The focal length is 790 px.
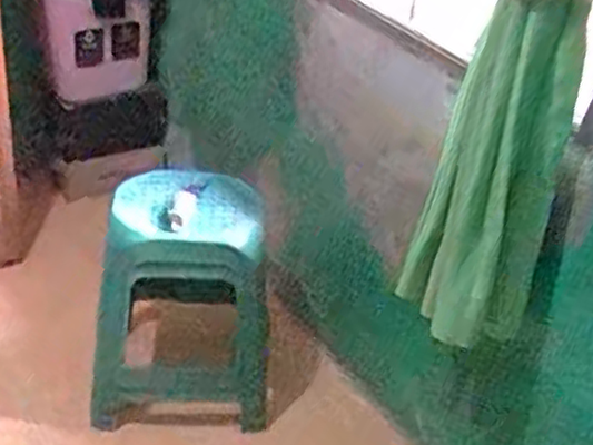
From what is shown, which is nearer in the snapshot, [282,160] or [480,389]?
[480,389]

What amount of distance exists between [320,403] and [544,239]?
2.310ft

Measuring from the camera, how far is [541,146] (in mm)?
1276

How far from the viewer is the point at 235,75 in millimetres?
1972

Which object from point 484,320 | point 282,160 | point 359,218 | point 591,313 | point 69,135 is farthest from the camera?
point 69,135

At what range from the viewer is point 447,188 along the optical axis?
5.080 ft

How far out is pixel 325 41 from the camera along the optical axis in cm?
167.6

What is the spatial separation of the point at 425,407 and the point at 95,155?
1.184 m

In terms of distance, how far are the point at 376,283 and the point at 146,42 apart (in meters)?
0.898

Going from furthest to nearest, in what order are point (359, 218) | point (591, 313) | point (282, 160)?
point (282, 160) > point (359, 218) > point (591, 313)

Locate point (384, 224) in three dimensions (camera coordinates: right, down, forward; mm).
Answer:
(192, 4, 1721)

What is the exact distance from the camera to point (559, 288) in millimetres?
1365

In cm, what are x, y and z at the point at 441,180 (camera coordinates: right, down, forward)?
(28.1, -8.1, 153.1)

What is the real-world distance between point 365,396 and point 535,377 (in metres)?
0.429

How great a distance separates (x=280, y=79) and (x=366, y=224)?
40.6 centimetres

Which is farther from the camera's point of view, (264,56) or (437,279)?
(264,56)

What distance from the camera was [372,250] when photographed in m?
1.779

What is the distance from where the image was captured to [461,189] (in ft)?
4.995

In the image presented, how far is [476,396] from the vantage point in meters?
1.597

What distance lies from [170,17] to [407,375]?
3.515 ft

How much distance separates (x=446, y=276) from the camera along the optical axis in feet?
5.308

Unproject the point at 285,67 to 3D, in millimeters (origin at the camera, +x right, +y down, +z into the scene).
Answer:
(-26, -361, 1833)

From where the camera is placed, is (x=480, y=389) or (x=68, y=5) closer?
(x=480, y=389)
